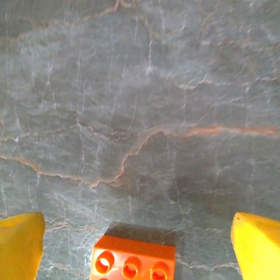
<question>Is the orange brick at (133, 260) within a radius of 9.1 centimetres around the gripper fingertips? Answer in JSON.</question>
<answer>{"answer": true}</answer>
